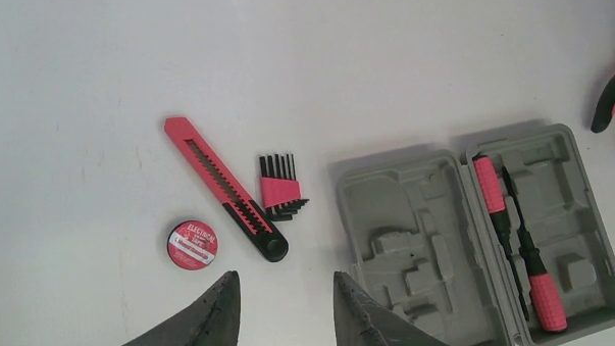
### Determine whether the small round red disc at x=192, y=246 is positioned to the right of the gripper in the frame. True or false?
False

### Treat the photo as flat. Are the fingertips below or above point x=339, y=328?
The fingertips appear above point x=339, y=328 in the photo.

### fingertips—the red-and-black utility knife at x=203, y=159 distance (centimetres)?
23.0 centimeters, roughly.

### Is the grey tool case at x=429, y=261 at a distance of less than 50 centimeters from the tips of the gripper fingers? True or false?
True

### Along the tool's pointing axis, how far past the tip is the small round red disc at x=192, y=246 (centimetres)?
About 12.6 centimeters, forward only.

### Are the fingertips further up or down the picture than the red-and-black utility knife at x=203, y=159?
The fingertips are further down in the picture.

